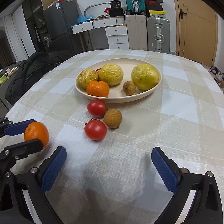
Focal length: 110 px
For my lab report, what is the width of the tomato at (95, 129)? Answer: around 1.3 inches
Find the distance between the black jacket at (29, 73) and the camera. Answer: around 21.8 inches
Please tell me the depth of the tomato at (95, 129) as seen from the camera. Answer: around 5.6 inches
